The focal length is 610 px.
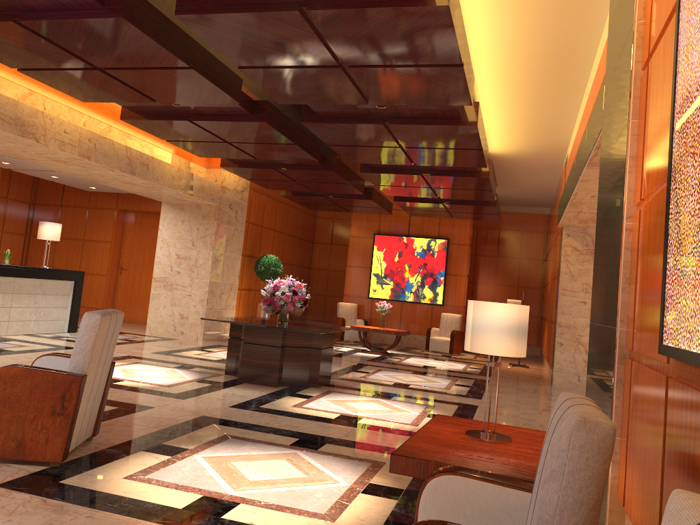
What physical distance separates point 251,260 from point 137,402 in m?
8.98

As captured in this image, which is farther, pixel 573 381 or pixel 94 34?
pixel 573 381

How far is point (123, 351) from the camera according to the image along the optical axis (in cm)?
933

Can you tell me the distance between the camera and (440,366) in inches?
458

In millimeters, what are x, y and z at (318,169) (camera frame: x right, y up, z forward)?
(-540, 1200, 10520)

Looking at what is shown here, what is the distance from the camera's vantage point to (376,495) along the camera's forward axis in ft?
12.4

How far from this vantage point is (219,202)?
12319 millimetres

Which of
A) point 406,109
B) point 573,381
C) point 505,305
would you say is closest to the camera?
point 505,305

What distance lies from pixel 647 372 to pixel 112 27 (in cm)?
477

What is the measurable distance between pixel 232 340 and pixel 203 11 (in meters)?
4.61

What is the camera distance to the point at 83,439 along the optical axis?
4115 millimetres

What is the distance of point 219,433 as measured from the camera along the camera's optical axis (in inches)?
195

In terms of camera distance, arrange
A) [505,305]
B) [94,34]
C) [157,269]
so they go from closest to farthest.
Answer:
[505,305], [94,34], [157,269]

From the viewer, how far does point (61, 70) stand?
6426 mm

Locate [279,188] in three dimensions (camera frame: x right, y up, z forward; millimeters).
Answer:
(-1496, 1056, 12808)

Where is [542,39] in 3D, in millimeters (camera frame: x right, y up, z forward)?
(2098, 2162, 6603)

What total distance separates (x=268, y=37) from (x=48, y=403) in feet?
10.5

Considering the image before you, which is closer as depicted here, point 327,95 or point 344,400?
point 327,95

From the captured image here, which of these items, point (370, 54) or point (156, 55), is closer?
point (370, 54)

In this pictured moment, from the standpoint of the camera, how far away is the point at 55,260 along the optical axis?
14.8m

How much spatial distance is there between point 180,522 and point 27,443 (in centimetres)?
127

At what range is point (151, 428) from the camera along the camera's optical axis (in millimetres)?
4879

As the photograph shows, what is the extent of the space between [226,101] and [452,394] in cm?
482
